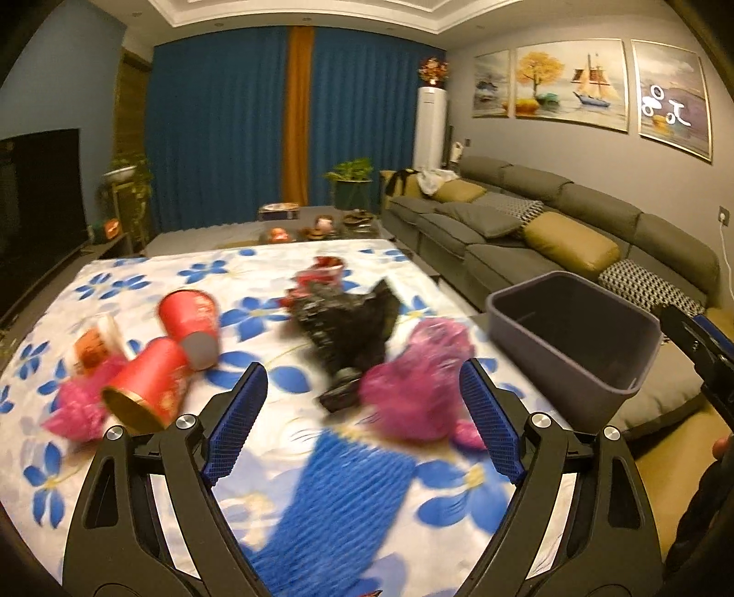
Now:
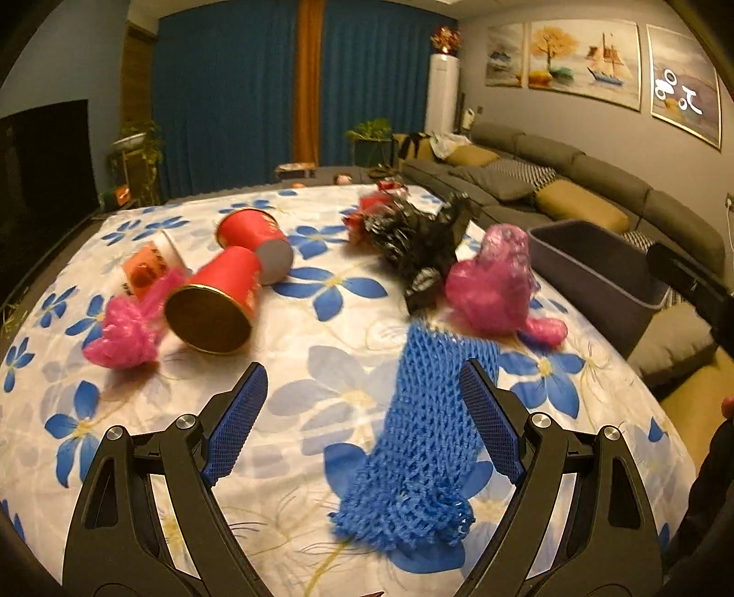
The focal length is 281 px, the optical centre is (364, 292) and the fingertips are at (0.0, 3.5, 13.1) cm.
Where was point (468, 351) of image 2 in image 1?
[377, 465]
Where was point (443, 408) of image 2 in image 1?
[334, 524]
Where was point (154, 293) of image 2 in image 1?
[98, 377]
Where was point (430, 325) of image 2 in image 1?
[344, 430]
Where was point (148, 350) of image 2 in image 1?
[93, 430]
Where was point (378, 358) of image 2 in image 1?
[283, 464]
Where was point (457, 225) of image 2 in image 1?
[382, 316]
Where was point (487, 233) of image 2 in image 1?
[415, 332]
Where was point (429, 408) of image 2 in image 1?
[320, 523]
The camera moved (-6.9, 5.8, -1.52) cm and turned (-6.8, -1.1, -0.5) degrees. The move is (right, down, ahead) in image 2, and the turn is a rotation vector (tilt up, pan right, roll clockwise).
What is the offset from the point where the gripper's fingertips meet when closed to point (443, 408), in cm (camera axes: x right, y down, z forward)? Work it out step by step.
In image 1: (334, 524)
Lens distortion: too large to triangulate
Estimated depth ≈ 16.3 cm
Right of the camera ≈ 5.1 cm
Down from the camera ≈ 7.3 cm
From the fingertips = (right, down, depth) - fingertips = (5.1, 7.3, 16.3) - (0.0, 3.5, 13.1) = (5.1, 3.8, 3.2) cm
Would closing now pinch that exact spot? no
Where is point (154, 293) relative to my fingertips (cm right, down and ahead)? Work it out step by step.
In image 1: (98, 377)
Lens distortion: too large to triangulate
Estimated depth ≈ 19.7 cm
Right of the camera ≈ -18.6 cm
Down from the camera ≈ 0.1 cm
From the fingertips = (right, down, depth) - fingertips = (-18.6, 0.1, 19.7) - (0.0, 3.5, 13.1) = (-18.6, -3.4, 6.6) cm
Would closing now pinch that exact spot? no
